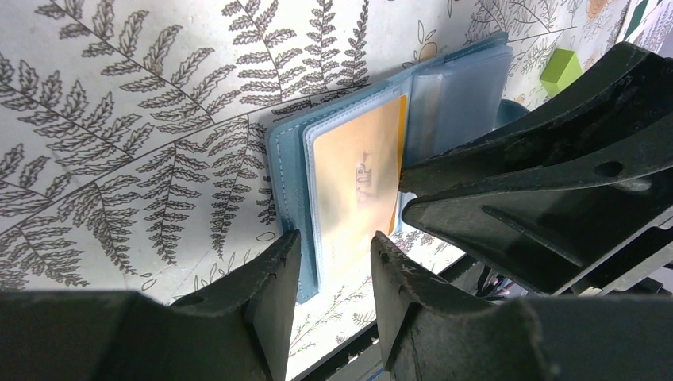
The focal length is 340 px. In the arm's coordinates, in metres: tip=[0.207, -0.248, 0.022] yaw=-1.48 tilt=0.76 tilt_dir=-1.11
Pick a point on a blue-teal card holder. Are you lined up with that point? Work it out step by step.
Blue-teal card holder: pixel (286, 135)
Going straight down, the gripper lands at: (325, 231)
Gap right in the picture ≈ -0.014 m
Gap up in the picture ≈ 0.051 m
Picture right, in the arm's axes = (cos(yaw), sin(yaw)) = (cos(-1.48), sin(-1.48)) = (0.091, -0.996)
Picture up, in the arm's axes = (-sin(yaw), cos(yaw)) = (0.996, 0.091)
Move = gap right × picture right + gap up × picture up = -0.014 × (0.091, -0.996) + 0.051 × (0.996, 0.091) = (0.050, 0.019) m
Goal = tip + move = (0.207, -0.248) + (0.050, 0.019) = (0.257, -0.229) m
Length of the move = √(0.050² + 0.019²) = 0.053 m
Lined up (within 0.02 m)? 0.053 ≥ 0.02, so no
